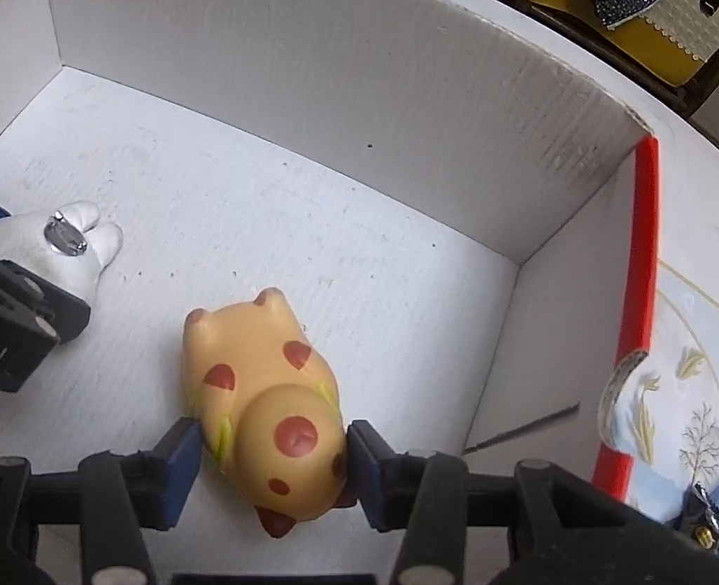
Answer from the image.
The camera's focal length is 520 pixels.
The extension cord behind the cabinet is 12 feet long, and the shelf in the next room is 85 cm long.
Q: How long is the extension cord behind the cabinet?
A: 12 feet
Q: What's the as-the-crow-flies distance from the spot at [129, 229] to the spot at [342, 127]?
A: about 105 millimetres
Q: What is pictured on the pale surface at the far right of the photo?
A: It has a printed design of plants, including a bare branching tree.
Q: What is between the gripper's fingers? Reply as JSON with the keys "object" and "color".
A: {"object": "spotted toy figure", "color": "yellow-orange"}
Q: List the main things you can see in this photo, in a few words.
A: White box, spotted toy, white figure, black gripper
